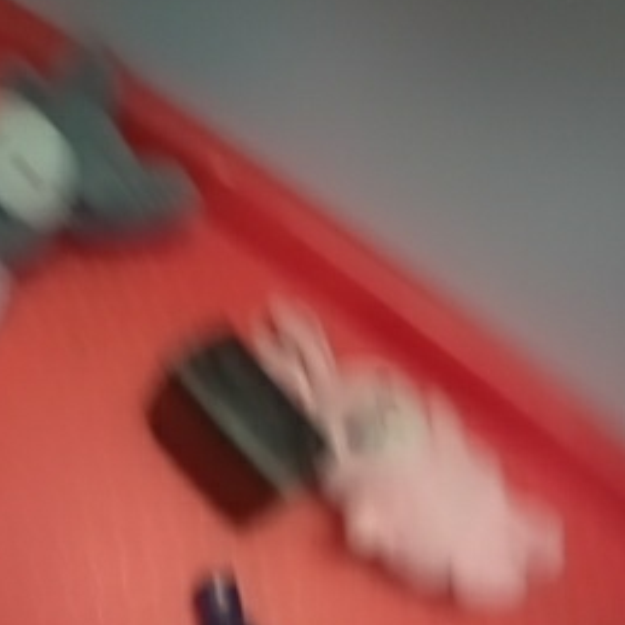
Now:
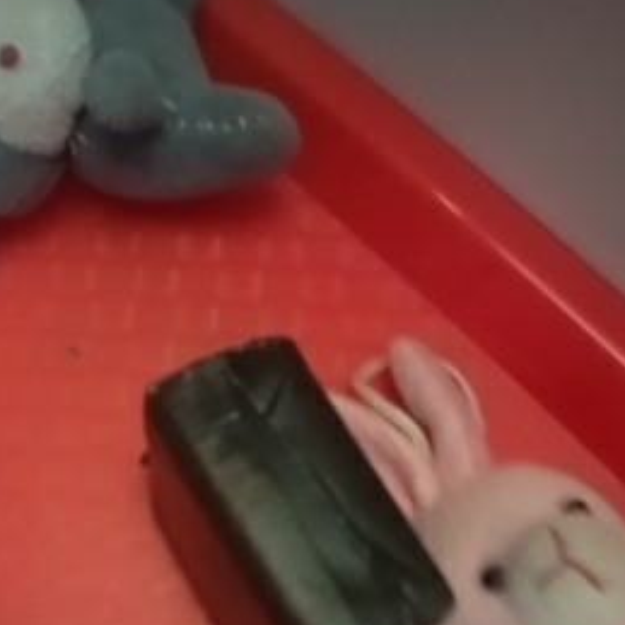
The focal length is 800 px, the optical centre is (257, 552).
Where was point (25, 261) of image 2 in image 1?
[38, 295]
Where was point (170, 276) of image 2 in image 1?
[131, 292]
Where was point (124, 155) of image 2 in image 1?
[99, 225]
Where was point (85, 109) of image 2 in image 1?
[74, 202]
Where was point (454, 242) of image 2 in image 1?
[302, 252]
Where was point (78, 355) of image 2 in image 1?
[86, 352]
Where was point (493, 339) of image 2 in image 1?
[333, 306]
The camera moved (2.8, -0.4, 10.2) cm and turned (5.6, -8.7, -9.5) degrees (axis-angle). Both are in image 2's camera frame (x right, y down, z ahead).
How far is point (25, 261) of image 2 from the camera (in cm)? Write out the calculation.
In image 1: (38, 295)
Lens distortion: small
With the camera's turn undone = (38, 295) rotated by (-5.6, 8.7, 9.5) degrees = (204, 363)
Shift in x = 204 - 25 = 179 px
Pixels from centre = 204 - 257 = -53 px
Depth = (focal length * move right - pixels from centre * move ahead) / shift = (800 * 2.8 - (-53) * 10.2) / 179 = (2240 - (-540.6)) / 179 = 2780.6 / 179 = 15.5 cm
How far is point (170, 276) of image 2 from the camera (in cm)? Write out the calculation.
In image 1: (131, 292)
Lens distortion: small
With the camera's turn undone = (131, 292) rotated by (-5.6, 8.7, 9.5) degrees = (291, 371)
Shift in x = 291 - 170 = 121 px
Pixels from centre = 291 - 257 = 34 px
Depth = (focal length * move right - pixels from centre * move ahead) / shift = (800 * 2.8 - 34 * 10.2) / 121 = (2240 - 346.8) / 121 = 1893.2 / 121 = 15.6 cm
